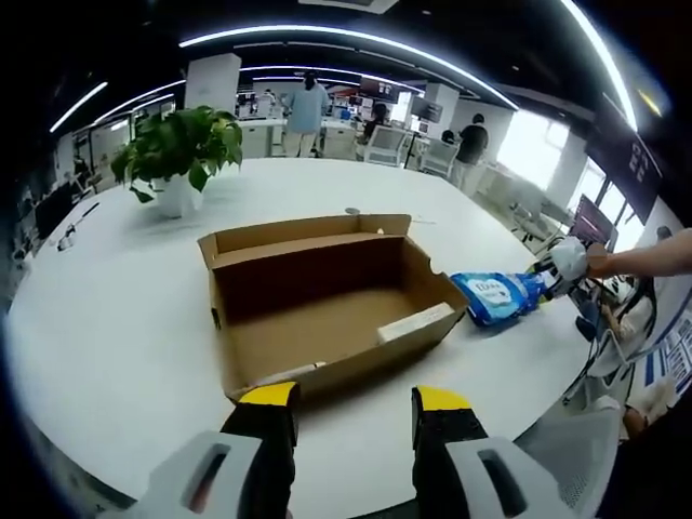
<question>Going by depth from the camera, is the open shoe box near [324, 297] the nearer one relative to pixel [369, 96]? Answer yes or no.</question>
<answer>yes</answer>
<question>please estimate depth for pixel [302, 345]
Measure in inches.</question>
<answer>Around 11.0 in.</answer>
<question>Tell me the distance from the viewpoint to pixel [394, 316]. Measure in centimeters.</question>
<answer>Roughly 34.2 cm.</answer>
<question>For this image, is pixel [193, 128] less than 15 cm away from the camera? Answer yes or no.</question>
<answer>no</answer>
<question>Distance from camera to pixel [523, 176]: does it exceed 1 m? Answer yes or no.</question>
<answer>yes</answer>
